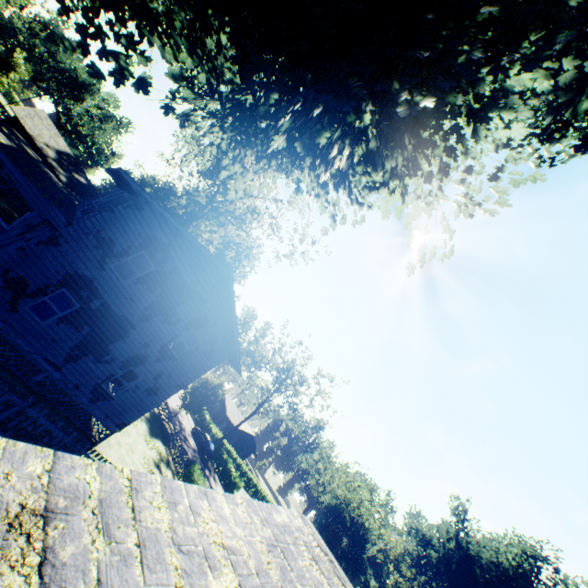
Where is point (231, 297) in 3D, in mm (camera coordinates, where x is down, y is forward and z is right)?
(180, 16484, -3529)

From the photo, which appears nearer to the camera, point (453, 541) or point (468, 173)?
point (468, 173)

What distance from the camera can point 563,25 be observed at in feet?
9.51

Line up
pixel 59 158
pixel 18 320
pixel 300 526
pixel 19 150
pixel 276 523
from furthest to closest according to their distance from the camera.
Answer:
pixel 59 158 > pixel 19 150 > pixel 18 320 > pixel 300 526 > pixel 276 523

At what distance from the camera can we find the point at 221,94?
11.9m

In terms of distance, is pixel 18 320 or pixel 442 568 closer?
pixel 18 320

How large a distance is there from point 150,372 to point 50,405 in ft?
14.1

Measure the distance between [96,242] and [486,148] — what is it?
1480 centimetres

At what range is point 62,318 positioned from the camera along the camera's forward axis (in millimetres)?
12844

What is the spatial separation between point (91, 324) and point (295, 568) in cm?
1375

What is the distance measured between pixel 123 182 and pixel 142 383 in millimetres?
10493

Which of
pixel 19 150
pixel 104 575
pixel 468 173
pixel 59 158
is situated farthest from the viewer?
pixel 59 158

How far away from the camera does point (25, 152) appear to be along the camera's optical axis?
15.9m

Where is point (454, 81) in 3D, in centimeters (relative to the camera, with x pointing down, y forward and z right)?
(-196, 271, 148)

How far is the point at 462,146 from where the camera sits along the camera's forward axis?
380 centimetres

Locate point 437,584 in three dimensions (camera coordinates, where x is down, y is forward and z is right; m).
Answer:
(52.05, 52.62, 25.74)

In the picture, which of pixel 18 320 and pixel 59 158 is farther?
pixel 59 158

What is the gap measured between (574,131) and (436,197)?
16.3 feet

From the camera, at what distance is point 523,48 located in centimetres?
309

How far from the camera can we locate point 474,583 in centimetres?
4797

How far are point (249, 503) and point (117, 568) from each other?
2321mm

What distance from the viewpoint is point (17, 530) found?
1860 millimetres

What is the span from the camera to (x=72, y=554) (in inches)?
77.5
